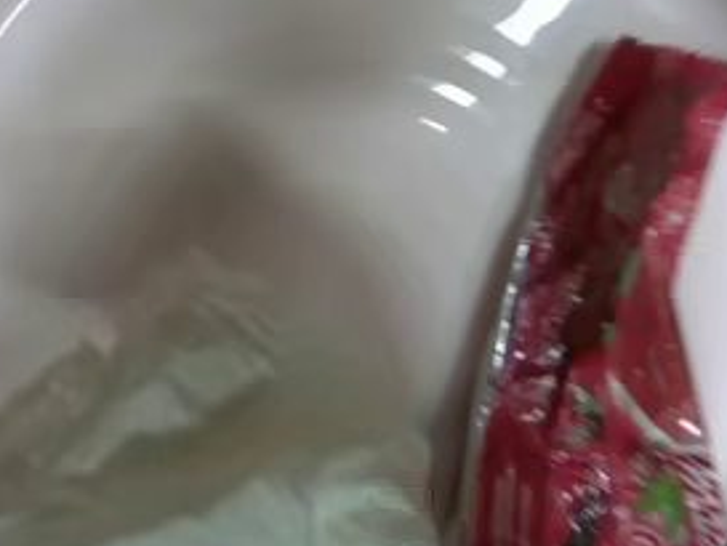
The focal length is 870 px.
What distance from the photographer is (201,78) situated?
0.152 metres

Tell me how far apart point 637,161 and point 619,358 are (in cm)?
3.3

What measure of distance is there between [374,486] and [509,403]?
0.091 ft

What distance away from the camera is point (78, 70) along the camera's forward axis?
14.9 cm

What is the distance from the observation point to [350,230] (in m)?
0.160

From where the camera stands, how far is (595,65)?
15.3cm

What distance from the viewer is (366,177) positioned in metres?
0.158

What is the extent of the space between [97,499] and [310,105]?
77mm

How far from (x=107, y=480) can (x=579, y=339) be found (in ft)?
0.273

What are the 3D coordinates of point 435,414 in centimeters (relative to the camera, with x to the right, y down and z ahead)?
(1.4, 2.7, 16.8)

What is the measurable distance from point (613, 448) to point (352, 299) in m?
0.053

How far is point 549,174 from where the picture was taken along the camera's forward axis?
155 millimetres

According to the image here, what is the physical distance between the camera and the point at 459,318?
164mm

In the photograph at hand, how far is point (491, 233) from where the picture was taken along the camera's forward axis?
0.161 m

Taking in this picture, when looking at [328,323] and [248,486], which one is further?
[328,323]

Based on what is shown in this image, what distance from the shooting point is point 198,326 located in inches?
6.11

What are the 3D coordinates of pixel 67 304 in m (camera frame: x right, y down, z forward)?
(-0.055, 0.006, 0.160)

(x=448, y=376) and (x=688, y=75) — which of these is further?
(x=448, y=376)

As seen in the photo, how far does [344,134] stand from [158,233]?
39mm

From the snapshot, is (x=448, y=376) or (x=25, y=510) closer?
(x=25, y=510)

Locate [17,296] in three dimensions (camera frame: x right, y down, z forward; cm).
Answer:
(-6.3, 0.4, 15.8)
